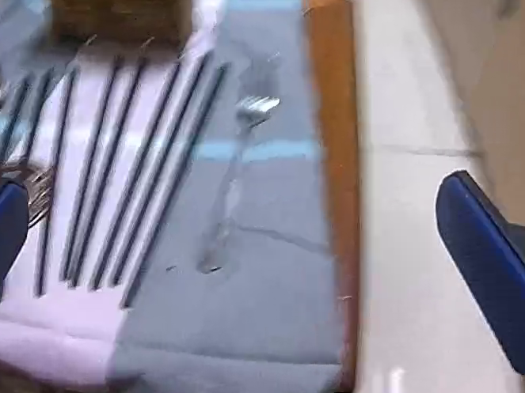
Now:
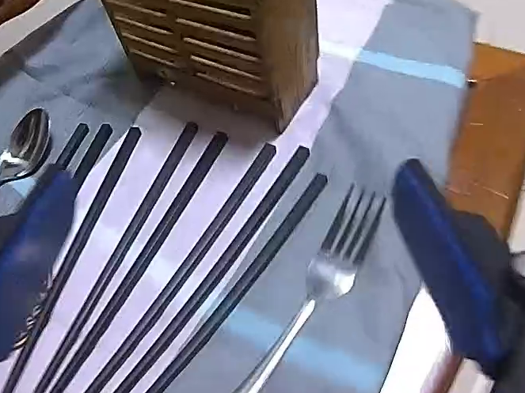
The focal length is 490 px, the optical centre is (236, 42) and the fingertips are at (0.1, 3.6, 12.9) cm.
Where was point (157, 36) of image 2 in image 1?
out of view
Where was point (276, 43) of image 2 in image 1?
out of view
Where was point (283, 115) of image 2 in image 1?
[180, 43]
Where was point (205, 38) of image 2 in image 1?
out of view
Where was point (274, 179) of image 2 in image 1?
[192, 73]
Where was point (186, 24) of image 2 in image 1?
out of view
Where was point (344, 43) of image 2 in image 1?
out of view
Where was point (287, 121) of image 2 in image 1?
[182, 47]
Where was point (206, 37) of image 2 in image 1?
out of view
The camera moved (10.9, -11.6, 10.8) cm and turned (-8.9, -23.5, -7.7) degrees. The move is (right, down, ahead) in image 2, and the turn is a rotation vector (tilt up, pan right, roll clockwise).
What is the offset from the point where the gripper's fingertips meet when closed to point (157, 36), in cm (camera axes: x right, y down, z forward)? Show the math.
Match in image 1: out of view, so can't triangulate
Depth: about 33.4 cm
Right of the camera = (x - centre x) * depth / focal length = (157 - 236) * 33.4 / 490 = -5.4 cm
Down from the camera = (y - centre y) * depth / focal length = (36 - 42) * 33.4 / 490 = -0.4 cm
From the fingertips = (right, down, depth) - fingertips = (-5.4, -0.4, 33.4) - (0.1, 3.6, 12.9) = (-5.5, -4.0, 20.5) cm
Between the fingers? no
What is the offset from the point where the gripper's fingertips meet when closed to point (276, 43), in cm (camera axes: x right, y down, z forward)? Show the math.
Match in image 1: out of view, so can't triangulate
Depth: about 28.0 cm
Right of the camera = (x - centre x) * depth / focal length = (276 - 236) * 28.0 / 490 = 2.3 cm
Down from the camera = (y - centre y) * depth / focal length = (43 - 42) * 28.0 / 490 = 0.1 cm
From the fingertips = (right, down, depth) - fingertips = (2.3, 0.1, 28.0) - (0.1, 3.6, 12.9) = (2.2, -3.5, 15.1) cm
Between the fingers? no
